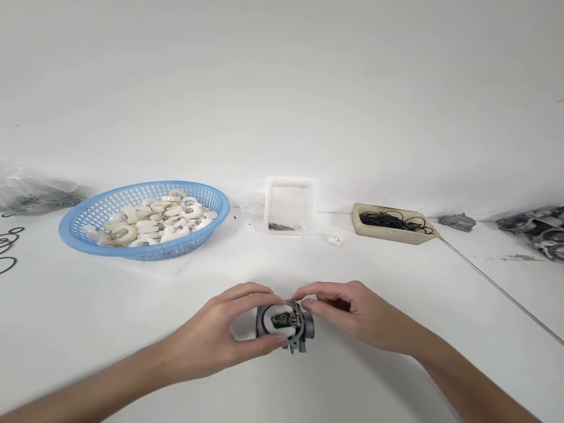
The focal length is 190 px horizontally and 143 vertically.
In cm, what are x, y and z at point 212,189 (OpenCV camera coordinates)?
(-16.4, -6.8, 42.2)

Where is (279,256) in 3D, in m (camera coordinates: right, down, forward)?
(-0.006, 0.125, 0.393)

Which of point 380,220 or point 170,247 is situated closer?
point 170,247

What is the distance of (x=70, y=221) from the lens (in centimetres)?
27.9

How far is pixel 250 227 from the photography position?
1.510 feet

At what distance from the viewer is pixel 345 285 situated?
0.234 metres

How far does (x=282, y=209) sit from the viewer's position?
0.475 m

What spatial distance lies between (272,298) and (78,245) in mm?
292

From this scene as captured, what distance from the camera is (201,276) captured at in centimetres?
32.2

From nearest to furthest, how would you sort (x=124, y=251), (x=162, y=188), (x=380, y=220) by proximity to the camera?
(x=124, y=251) < (x=162, y=188) < (x=380, y=220)

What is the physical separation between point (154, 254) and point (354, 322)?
1.013 ft

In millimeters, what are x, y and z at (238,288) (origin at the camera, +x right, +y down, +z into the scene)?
(-56, 130, 235)

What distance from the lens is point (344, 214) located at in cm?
55.5

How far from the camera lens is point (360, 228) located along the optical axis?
46.9 centimetres

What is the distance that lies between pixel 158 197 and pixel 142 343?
0.372 m

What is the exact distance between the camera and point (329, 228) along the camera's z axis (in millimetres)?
493

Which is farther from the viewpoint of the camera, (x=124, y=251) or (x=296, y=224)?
(x=296, y=224)

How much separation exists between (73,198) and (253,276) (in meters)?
0.556

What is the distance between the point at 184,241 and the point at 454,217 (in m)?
0.695

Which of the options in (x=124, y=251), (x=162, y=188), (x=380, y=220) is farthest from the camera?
(x=380, y=220)

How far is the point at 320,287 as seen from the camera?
0.239m

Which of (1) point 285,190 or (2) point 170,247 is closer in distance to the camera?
(2) point 170,247

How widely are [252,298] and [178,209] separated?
30.5 centimetres
